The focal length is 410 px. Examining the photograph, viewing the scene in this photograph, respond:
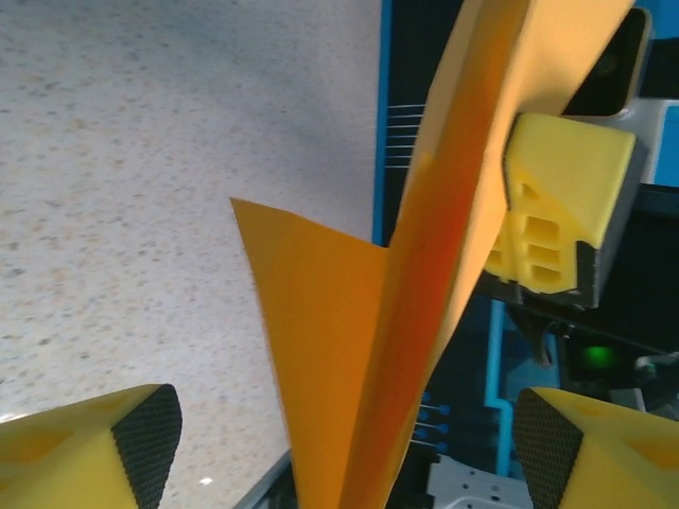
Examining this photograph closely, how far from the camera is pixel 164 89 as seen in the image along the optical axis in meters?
0.258

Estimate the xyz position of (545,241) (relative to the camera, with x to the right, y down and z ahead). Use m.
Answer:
(0.063, -0.004, 0.126)

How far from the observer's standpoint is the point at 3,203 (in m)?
0.177

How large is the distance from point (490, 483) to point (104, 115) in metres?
0.472

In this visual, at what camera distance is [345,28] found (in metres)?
0.530

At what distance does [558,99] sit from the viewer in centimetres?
12.9

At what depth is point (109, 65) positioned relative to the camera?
22.0 centimetres

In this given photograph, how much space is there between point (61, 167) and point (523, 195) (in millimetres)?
207

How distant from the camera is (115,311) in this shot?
0.234 metres

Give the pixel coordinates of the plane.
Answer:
(393, 318)

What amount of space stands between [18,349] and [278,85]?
29.8 cm

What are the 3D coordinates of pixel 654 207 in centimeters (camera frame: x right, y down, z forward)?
(11.9, -1.8, 15.5)

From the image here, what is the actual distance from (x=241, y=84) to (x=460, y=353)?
1.924 feet

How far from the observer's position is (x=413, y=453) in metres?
0.462

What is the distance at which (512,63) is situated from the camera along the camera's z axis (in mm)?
93

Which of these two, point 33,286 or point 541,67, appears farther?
point 33,286

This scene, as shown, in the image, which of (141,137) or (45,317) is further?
(141,137)

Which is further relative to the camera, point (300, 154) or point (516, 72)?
point (300, 154)
